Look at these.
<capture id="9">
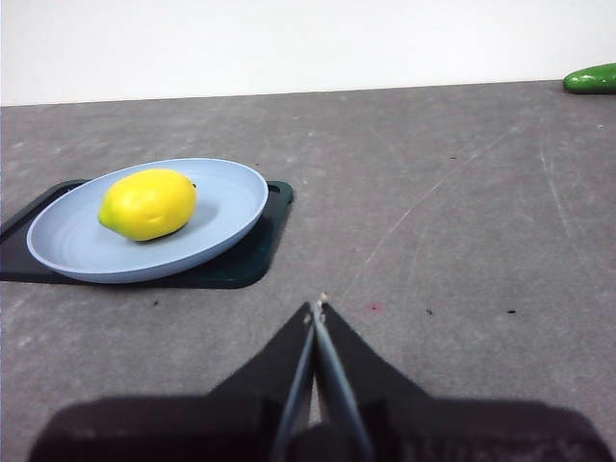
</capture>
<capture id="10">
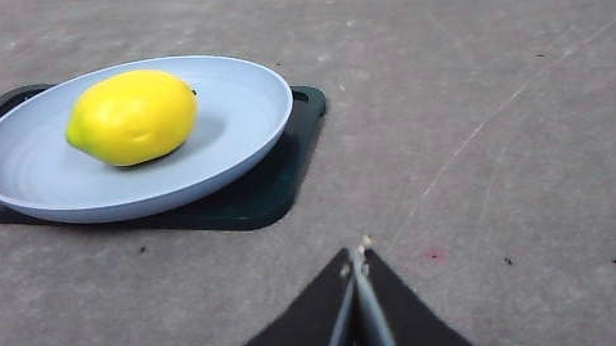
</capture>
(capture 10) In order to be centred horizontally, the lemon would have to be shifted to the right.
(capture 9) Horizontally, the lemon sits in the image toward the left.
